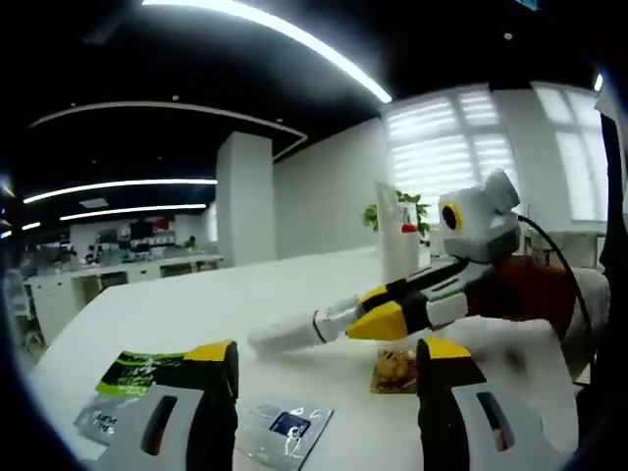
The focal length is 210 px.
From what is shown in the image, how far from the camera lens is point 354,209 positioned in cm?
292.8

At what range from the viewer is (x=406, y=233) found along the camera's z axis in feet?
0.97

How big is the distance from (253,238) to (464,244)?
2844 millimetres

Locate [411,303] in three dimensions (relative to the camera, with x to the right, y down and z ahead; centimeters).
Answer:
(6.5, 4.1, 14.1)

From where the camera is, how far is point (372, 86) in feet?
5.72

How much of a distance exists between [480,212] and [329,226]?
3134mm

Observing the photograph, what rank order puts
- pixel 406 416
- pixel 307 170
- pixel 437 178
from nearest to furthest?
pixel 406 416 → pixel 437 178 → pixel 307 170

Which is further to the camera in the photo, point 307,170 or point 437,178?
point 307,170

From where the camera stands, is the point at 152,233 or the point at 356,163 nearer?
the point at 356,163

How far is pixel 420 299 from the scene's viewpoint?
0.14 metres

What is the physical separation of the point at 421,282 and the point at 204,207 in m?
5.76

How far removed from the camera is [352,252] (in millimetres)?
1345

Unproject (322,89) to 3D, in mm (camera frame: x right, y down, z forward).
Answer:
(-17, -2012, 2077)

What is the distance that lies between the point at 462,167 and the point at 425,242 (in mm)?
1370

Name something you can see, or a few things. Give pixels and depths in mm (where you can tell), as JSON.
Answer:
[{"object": "gold foil sachet", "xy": [394, 371], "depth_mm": 151}, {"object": "clear sachet", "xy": [287, 429]}, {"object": "small clear pump bottle", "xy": [288, 332]}, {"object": "green packet", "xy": [136, 371]}]

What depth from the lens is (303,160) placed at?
352.3cm

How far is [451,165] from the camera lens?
197.5 cm

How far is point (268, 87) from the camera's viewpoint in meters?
1.89
